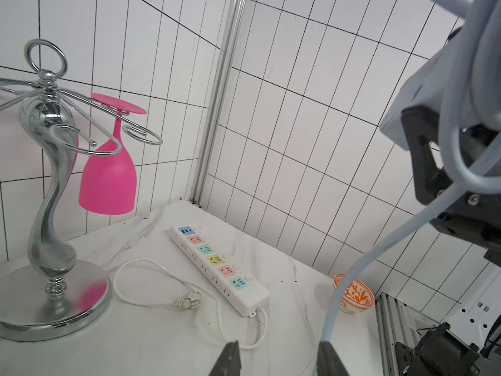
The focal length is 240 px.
Prompt: Does the power strip near (239, 287) appear on the left or right relative to the tool tip? Answer in a sentence.
Response: To reach the power strip near (239, 287), the hand has to go left.

Prompt: how far forward along the gripper's axis is the power strip near (239, 287) relative to the finger tips
(Unit: cm) Round it. Answer in a sentence.
Response: The axial distance from the jaws to the power strip near (239, 287) is 33 centimeters.

